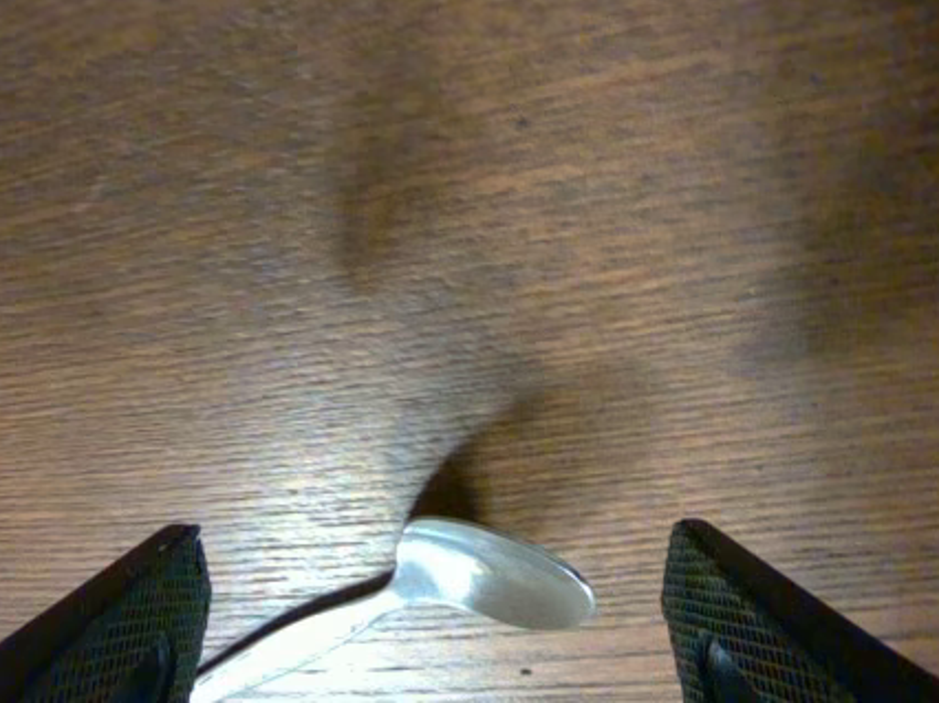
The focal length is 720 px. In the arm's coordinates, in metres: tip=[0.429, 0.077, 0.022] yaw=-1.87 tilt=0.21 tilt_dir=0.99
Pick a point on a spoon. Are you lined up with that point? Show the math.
Spoon: at (466, 569)
Where the gripper would land: (468, 443)
Offset right in the picture ≈ 0.001 m
Offset up in the picture ≈ -0.022 m
Picture right, in the arm's axes = (cos(yaw), sin(yaw)) = (cos(-1.87), sin(-1.87)) = (-0.295, -0.956)
Picture up, in the arm's axes = (-sin(yaw), cos(yaw)) = (0.956, -0.295)
Move = offset right · picture right + offset up · picture up = 0.001 · (-0.295, -0.956) + (-0.022) · (0.956, -0.295) = (-0.021, 0.006) m
Target = tip + move = (0.429, 0.077) + (-0.021, 0.006) = (0.408, 0.083) m
Length of the move = √((-0.021)² + 0.006²) = 0.022 m
Lined up (within 0.02 m)? 0.022 ≥ 0.02, so no
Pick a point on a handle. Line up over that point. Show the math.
Handle: at (303, 640)
Where the gripper would land: (468, 443)
Offset right in the picture ≈ -0.033 m
Offset up in the picture ≈ -0.053 m
Picture right, in the arm's axes = (cos(yaw), sin(yaw)) = (cos(-1.87), sin(-1.87)) = (-0.295, -0.956)
Picture up, in the arm's axes = (-sin(yaw), cos(yaw)) = (0.956, -0.295)
Move = offset right · picture right + offset up · picture up = -0.033 · (-0.295, -0.956) + (-0.053) · (0.956, -0.295) = (-0.041, 0.047) m
Target = tip + move = (0.429, 0.077) + (-0.041, 0.047) = (0.388, 0.124) m
Length of the move = √((-0.041)² + 0.047²) = 0.062 m
Already lined up (within 0.02 m)? 0.062 ≥ 0.02, so no
